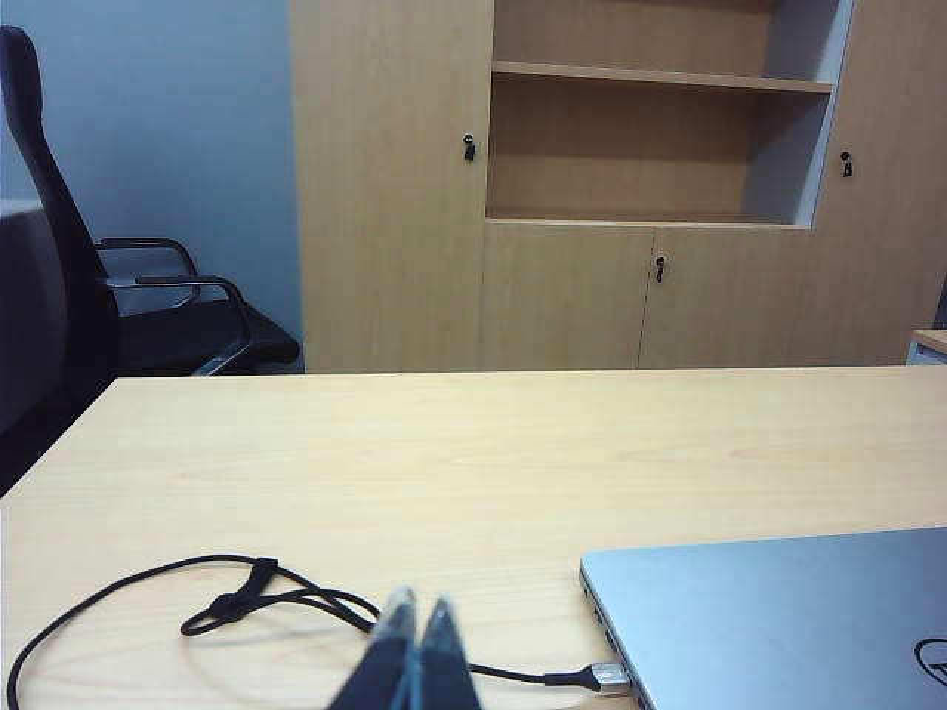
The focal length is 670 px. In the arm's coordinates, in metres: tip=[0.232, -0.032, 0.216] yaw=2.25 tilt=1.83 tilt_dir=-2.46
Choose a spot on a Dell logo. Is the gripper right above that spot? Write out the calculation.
Dell logo: at (925, 657)
Spot straight below the gripper: below the picture
Offset right in the picture ≈ 0.230 m
Offset up in the picture ≈ 0.206 m
Picture right, in the arm's axes = (cos(yaw), sin(yaw)) = (cos(2.25), sin(2.25)) = (-0.628, 0.778)
Picture up, in the arm's axes = (-sin(yaw), cos(yaw)) = (-0.778, -0.628)
Move = offset right × picture right + offset up × picture up = 0.230 × (-0.628, 0.778) + 0.206 × (-0.778, -0.628) = (-0.305, 0.050) m
New position = tip + move = (0.232, -0.032) + (-0.305, 0.050) = (-0.073, 0.018) m
Length of the move = √((-0.305)² + 0.050²) = 0.309 m
Lined up (within 0.02 m)? 0.309 ≥ 0.02, so no
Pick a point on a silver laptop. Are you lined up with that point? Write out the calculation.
Silver laptop: at (810, 621)
Spot straight below the gripper: below the picture
Offset right in the picture ≈ 0.182 m
Offset up in the picture ≈ 0.230 m
Picture right, in the arm's axes = (cos(yaw), sin(yaw)) = (cos(2.25), sin(2.25)) = (-0.628, 0.778)
Picture up, in the arm's axes = (-sin(yaw), cos(yaw)) = (-0.778, -0.628)
Move = offset right × picture right + offset up × picture up = 0.182 × (-0.628, 0.778) + 0.230 × (-0.778, -0.628) = (-0.293, -0.003) m
New position = tip + move = (0.232, -0.032) + (-0.293, -0.003) = (-0.061, -0.035) m
Length of the move = √((-0.293)² + (-0.003)²) = 0.293 m
Lined up (within 0.02 m)? 0.293 ≥ 0.02, so no
